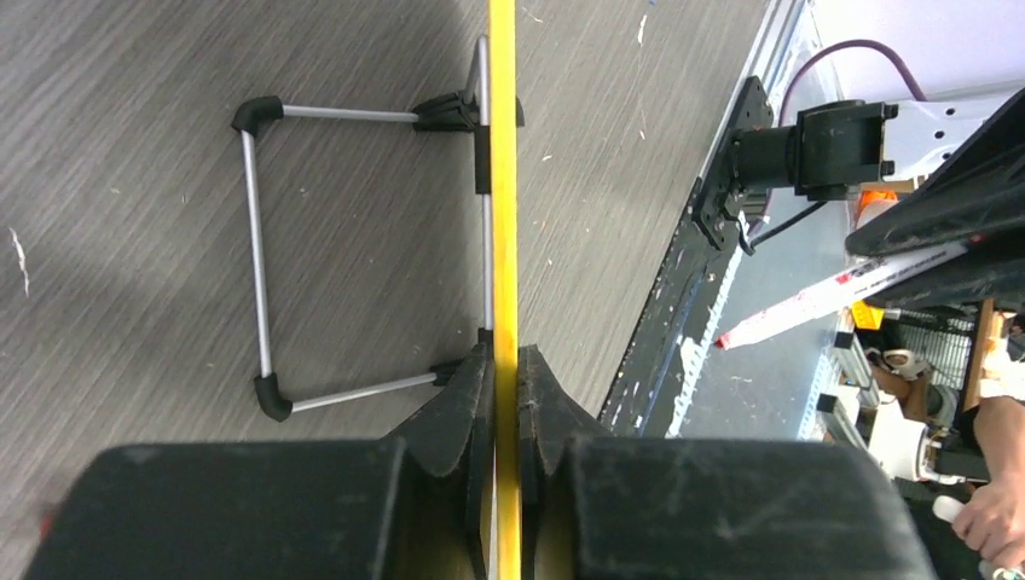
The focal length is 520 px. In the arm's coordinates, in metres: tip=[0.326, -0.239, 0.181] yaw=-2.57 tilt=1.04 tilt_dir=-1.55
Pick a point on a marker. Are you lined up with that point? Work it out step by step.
Marker: pixel (869, 277)
Spot straight below the gripper: (300, 316)
Error right in the image: about 0.089 m
Error up in the image: about 0.022 m
Image right, in the arm's axes = (cos(yaw), sin(yaw)) = (cos(-2.57), sin(-2.57)) = (-0.841, -0.541)
Image up, in the arm's axes = (-sin(yaw), cos(yaw)) = (0.541, -0.841)
Move = error right * image right + error up * image up = 0.089 * (-0.841, -0.541) + 0.022 * (0.541, -0.841) = (-0.063, -0.067) m
Target = tip + move = (0.326, -0.239) + (-0.063, -0.067) = (0.263, -0.306) m
Distance to move = sqrt((-0.063)^2 + (-0.067)^2) = 0.092 m
Lined up (within 0.02 m)? 0.092 >= 0.02, so no
